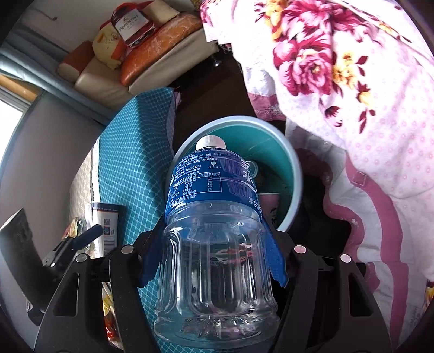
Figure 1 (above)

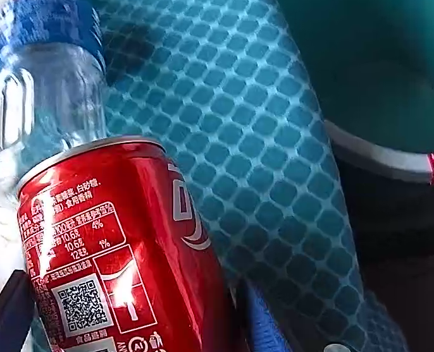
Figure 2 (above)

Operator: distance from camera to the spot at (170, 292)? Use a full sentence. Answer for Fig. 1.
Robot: Relative to the camera, the spot at (170, 292) sits at a depth of 71 millimetres.
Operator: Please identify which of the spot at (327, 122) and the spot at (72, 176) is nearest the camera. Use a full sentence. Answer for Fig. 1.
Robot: The spot at (327, 122) and the spot at (72, 176) differ in depth, and the closer of them is the spot at (327, 122).
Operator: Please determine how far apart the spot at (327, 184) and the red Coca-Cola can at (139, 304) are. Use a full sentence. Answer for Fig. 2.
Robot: The direct distance between the spot at (327, 184) and the red Coca-Cola can at (139, 304) works out to 99 millimetres.
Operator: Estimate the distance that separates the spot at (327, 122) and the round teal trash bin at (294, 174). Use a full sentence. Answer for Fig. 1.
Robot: The estimated distance from the round teal trash bin at (294, 174) to the spot at (327, 122) is 88 millimetres.
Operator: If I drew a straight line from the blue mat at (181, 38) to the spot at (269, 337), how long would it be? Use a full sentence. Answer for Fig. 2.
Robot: Measured point to point, the blue mat at (181, 38) and the spot at (269, 337) are 166 millimetres apart.
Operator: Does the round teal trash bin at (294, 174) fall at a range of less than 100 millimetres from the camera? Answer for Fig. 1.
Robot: No
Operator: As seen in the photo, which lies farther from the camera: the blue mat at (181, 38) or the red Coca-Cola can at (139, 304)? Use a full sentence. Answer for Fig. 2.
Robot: Of the blue mat at (181, 38) and the red Coca-Cola can at (139, 304), the one with the larger depth is the blue mat.
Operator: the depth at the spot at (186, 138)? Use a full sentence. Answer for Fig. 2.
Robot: The estimated depth of the spot at (186, 138) from the camera is 191 millimetres.
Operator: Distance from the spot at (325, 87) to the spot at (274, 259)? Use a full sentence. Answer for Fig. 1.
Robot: From the spot at (274, 259) to the spot at (325, 87) it is 196 millimetres.
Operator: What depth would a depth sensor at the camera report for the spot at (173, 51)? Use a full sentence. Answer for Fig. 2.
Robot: The spot at (173, 51) lies at roughly 207 millimetres from the camera.
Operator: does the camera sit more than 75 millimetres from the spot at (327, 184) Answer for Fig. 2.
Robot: Yes
